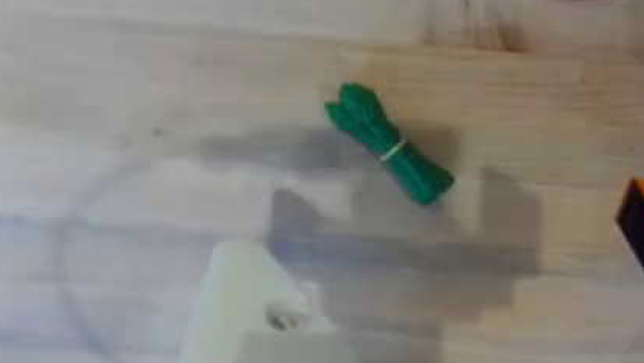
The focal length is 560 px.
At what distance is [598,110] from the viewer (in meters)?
0.39

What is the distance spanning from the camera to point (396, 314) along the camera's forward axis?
0.39m

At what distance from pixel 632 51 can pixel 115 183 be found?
372 millimetres

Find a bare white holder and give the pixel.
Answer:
(245, 359)

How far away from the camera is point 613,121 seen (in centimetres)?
39.0

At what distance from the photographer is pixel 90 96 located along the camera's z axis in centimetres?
39.1

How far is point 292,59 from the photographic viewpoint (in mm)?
391

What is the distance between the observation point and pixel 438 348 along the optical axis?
392mm

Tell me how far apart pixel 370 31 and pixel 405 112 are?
61mm

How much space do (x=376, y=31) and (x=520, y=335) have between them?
0.24 meters

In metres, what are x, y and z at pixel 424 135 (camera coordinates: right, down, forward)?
(0.072, -0.032, 0.391)

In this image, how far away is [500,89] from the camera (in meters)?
0.39

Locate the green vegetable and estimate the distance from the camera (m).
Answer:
[390,141], 0.368 m

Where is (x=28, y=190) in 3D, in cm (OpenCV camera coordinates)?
(-19.5, 0.6, 39.0)

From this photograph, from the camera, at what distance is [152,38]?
39.1 cm

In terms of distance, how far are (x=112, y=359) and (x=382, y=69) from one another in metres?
0.27
